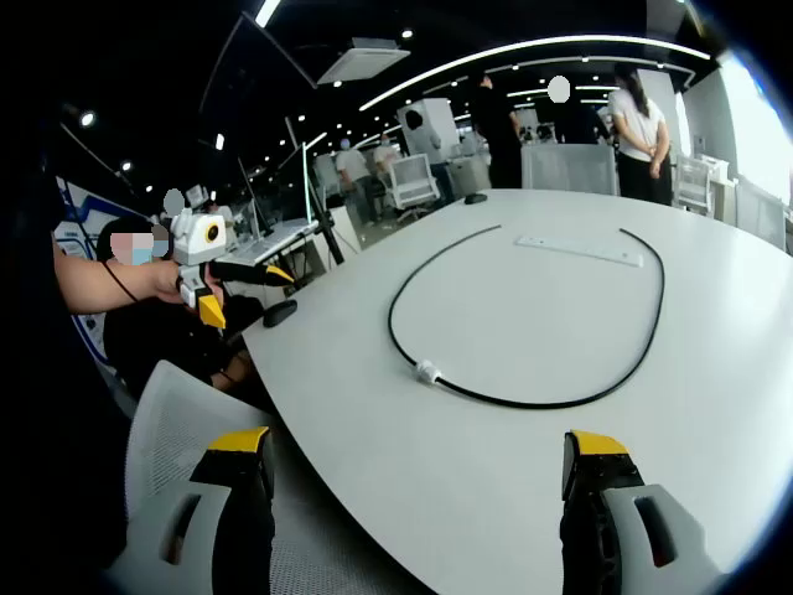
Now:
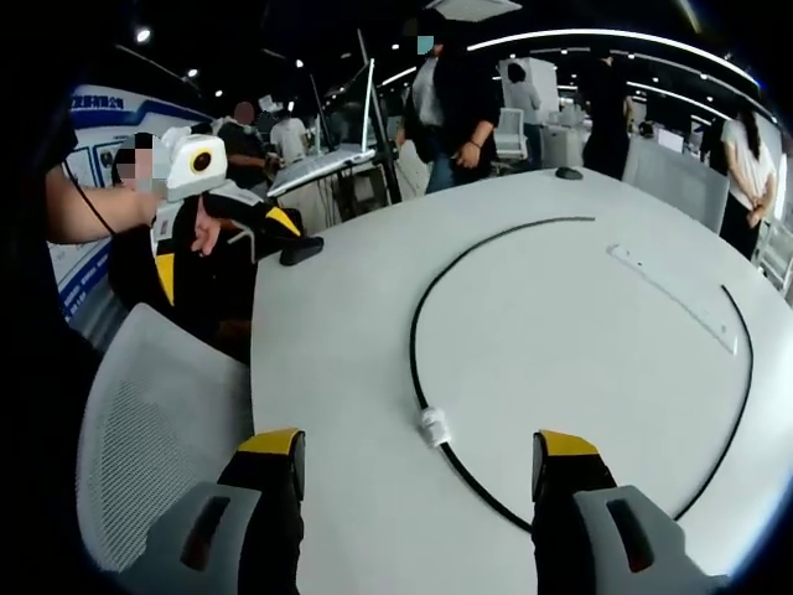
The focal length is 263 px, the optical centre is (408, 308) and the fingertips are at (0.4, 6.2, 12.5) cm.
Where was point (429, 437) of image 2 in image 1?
[426, 378]
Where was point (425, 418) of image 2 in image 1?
[419, 369]
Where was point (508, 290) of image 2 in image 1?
[447, 289]
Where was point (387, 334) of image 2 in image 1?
[372, 339]
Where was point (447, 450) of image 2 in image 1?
[442, 381]
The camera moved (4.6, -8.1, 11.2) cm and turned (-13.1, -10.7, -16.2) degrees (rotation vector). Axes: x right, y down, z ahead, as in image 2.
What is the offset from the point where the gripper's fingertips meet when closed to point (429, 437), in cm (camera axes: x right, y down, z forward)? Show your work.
In image 1: (426, 378)
Lens distortion: too large to triangulate
Estimated depth: about 19.7 cm
Right of the camera: about 1.7 cm
Down from the camera: about 10.5 cm
From the fingertips = (right, down, depth) - fingertips = (1.7, 10.5, 19.7) - (0.4, 6.2, 12.5) = (1.3, 4.3, 7.2) cm
Would the fingertips close on that exact spot? no
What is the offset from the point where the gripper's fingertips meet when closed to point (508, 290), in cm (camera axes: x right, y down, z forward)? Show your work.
In image 1: (447, 289)
Lens distortion: small
Corrected for the turn = (447, 289) rotated by (13.1, 10.7, 16.2) degrees = (515, 245)
Disparity in y = 245 - 290 = -45 px
Pixels from centre = 245 - 308 = -63 px
Depth = (focal length * move down - pixels from centre * move ahead) / disparity = (263 * (-8.1) - (-63) * 11.2) / (-45) = (-2130.3 - (-705.6)) / (-45) = -1424.7 / (-45) = 31.7 cm
Right of the camera: about 12.7 cm
Down from the camera: about -2.3 cm
From the fingertips = (right, down, depth) - fingertips = (12.7, -2.3, 31.7) - (0.4, 6.2, 12.5) = (12.3, -8.5, 19.2) cm
Would the fingertips close on that exact spot? no
